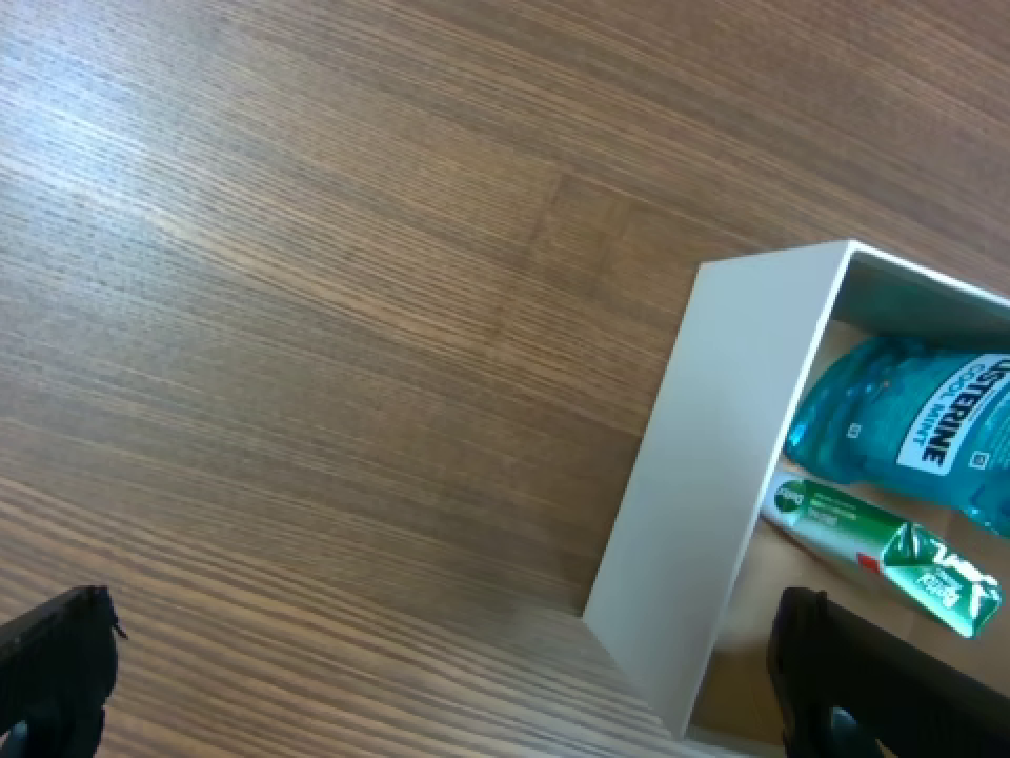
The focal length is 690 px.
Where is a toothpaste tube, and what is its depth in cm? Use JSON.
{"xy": [855, 533], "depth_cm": 26.7}
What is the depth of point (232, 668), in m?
0.315
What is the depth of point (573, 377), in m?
0.327
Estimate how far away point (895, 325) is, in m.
0.304
